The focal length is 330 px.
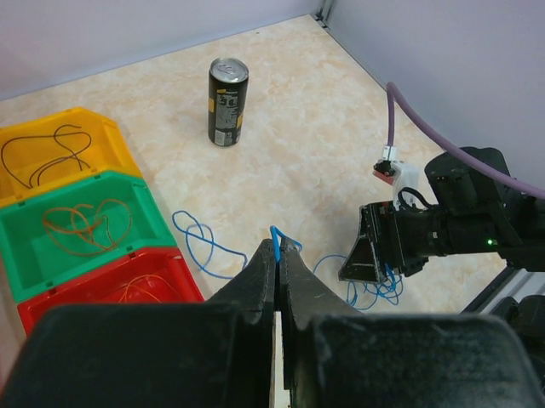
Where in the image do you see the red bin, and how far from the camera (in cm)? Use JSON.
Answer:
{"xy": [140, 285], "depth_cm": 45.1}

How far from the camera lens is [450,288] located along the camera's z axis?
1.785ft

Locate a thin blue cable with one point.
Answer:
(276, 246)

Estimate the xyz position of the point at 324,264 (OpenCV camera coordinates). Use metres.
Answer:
(0.074, 0.094, 0.521)

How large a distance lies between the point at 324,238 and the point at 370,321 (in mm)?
516

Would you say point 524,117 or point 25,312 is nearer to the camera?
point 25,312

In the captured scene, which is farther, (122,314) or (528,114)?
(528,114)

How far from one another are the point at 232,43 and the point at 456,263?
2.048 ft

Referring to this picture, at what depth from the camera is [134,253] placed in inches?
15.60

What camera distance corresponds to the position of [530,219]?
312 mm

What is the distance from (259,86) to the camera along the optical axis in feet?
2.204

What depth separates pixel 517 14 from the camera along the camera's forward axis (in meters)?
0.540

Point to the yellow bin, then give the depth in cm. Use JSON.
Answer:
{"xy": [51, 157], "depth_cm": 49.6}

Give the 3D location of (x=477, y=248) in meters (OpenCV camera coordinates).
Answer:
(0.210, 0.046, 0.346)

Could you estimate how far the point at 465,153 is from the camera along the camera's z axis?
313 millimetres

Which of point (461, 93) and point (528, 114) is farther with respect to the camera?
point (461, 93)

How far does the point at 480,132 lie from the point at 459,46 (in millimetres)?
174

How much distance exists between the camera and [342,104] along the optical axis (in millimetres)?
692

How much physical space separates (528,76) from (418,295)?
420 millimetres

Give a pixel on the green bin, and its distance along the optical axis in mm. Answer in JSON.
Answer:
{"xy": [83, 223], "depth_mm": 471}

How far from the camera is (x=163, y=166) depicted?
0.547m
